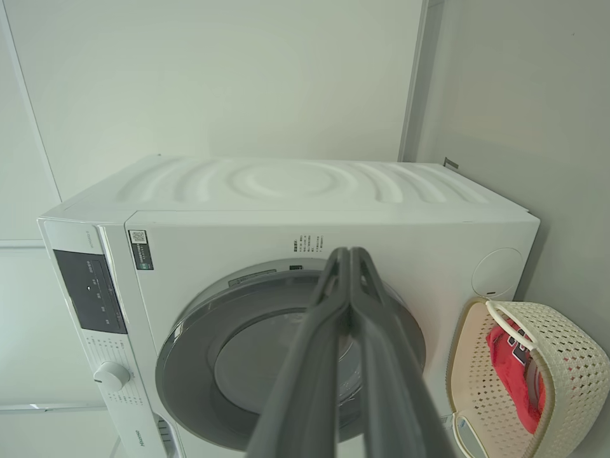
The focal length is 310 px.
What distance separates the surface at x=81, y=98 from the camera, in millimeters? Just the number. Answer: 747
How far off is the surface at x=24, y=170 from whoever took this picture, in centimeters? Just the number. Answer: 77.9
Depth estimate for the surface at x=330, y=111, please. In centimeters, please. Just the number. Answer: 82.7
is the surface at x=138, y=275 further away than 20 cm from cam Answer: yes
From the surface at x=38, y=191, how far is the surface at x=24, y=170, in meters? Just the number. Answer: 0.053
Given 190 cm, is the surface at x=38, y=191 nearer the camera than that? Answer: yes
